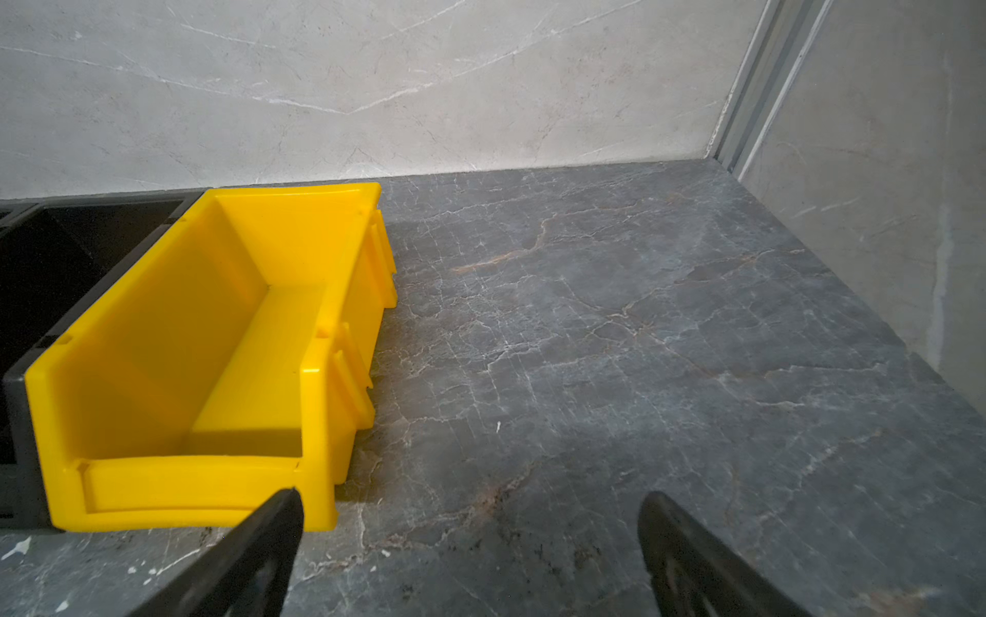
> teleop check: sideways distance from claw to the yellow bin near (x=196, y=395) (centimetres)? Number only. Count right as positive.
-15.7
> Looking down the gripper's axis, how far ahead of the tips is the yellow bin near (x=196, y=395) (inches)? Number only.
3.8
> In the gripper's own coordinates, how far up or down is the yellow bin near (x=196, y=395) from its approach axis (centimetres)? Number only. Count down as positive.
4.4
